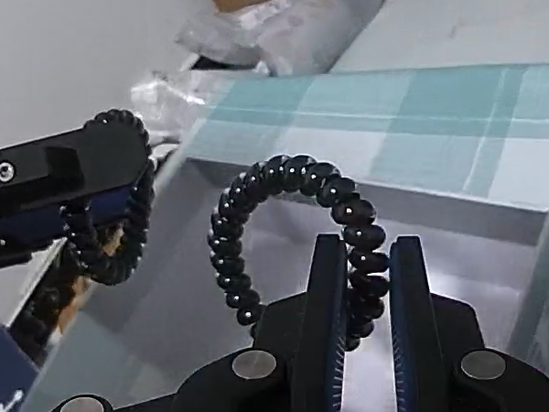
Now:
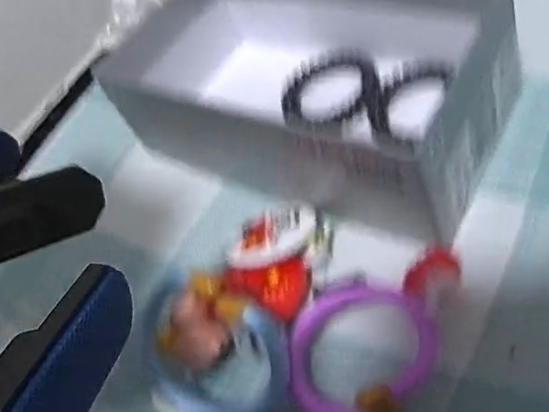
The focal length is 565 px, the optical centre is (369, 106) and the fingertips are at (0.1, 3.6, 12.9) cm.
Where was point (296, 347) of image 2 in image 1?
out of view
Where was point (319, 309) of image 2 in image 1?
out of view
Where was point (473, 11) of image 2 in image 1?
[521, 244]
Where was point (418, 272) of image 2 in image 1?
out of view
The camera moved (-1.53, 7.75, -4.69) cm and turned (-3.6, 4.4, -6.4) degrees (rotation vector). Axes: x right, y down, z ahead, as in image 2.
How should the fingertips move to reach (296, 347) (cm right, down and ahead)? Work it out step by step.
Same point in image 1: out of view, so can't triangulate
Estimated depth ≈ 18.4 cm
Right of the camera ≈ -2.6 cm
Down from the camera ≈ 8.4 cm
Offset = (right, down, depth) - fingertips = (-2.6, 8.4, 18.4) - (0.1, 3.6, 12.9) = (-2.7, 4.8, 5.5) cm
Is that point where the fingertips would close? no
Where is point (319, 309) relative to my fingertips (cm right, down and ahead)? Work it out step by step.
Same point in image 1: out of view, so can't triangulate
Estimated depth ≈ 19.0 cm
Right of the camera ≈ -1.8 cm
Down from the camera ≈ 7.2 cm
Offset = (right, down, depth) - fingertips = (-1.8, 7.2, 19.0) - (0.1, 3.6, 12.9) = (-1.9, 3.6, 6.1) cm
Is that point where the fingertips would close? no
